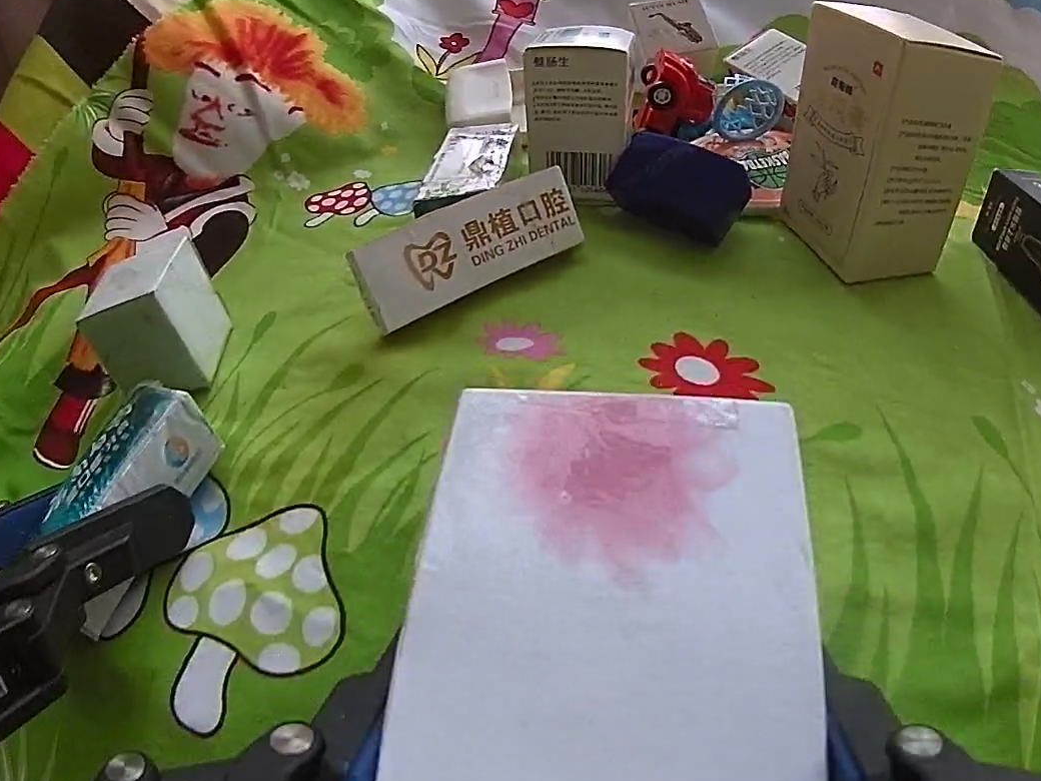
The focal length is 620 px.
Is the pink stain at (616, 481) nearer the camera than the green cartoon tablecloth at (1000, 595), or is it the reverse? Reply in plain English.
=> Between the pink stain at (616, 481) and the green cartoon tablecloth at (1000, 595), the one more in the foreground is the pink stain.
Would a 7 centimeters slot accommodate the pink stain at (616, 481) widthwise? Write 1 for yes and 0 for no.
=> 1
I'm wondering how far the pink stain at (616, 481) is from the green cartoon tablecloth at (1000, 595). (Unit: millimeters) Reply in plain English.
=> The distance separating the green cartoon tablecloth at (1000, 595) and the pink stain at (616, 481) is roughly 109 millimeters.
